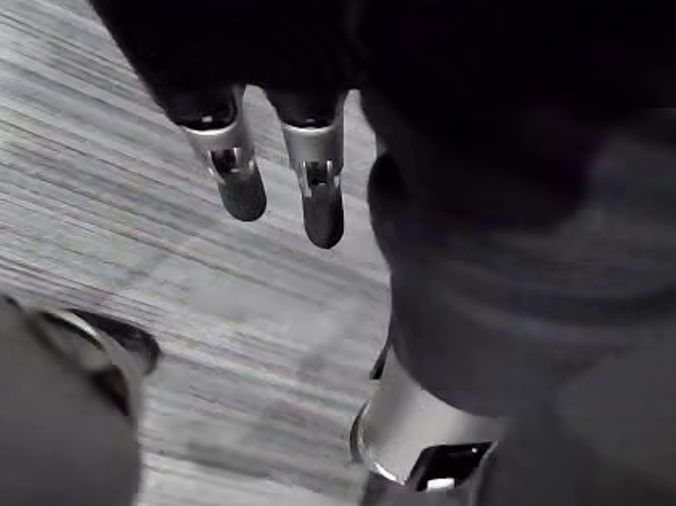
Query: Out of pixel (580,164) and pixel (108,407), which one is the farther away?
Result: pixel (108,407)
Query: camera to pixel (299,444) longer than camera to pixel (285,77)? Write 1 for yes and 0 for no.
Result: 1
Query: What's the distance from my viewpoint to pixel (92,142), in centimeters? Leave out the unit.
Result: 57.5
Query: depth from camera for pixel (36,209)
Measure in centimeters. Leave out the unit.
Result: 55.2
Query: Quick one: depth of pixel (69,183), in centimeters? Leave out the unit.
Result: 56.3
